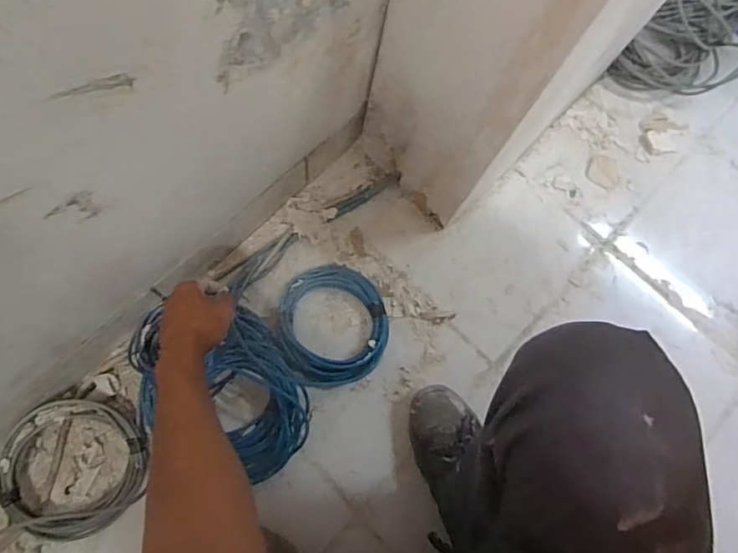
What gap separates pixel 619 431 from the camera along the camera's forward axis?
0.338 meters

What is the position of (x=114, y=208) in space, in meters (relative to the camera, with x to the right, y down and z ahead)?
(-0.253, -0.068, 0.474)

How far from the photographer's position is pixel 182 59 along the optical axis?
398 millimetres

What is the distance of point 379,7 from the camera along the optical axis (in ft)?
1.906

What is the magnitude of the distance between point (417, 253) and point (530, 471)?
0.499 m

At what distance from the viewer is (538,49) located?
0.480 meters

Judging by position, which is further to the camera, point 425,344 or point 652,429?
point 425,344

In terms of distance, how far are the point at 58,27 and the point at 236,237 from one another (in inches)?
19.96

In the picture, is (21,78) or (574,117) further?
(574,117)

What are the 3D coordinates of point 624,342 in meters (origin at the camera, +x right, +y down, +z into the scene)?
(0.185, 0.048, 0.383)

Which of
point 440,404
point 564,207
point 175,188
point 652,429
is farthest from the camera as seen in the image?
point 564,207

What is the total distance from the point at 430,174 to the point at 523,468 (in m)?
0.484

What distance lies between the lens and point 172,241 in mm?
622

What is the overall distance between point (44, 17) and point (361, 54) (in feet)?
1.405

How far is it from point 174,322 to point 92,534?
351 mm

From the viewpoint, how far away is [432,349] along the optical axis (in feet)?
2.622

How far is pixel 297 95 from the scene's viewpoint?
23.04 inches

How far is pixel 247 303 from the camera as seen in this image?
77.3 centimetres

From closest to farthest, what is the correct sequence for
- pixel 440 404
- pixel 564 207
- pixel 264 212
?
pixel 440 404 < pixel 264 212 < pixel 564 207

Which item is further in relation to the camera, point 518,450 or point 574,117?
point 574,117

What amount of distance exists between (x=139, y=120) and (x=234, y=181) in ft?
0.697

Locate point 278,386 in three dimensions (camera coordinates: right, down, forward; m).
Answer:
(-0.130, 0.157, 0.708)

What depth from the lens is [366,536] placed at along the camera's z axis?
2.375 feet
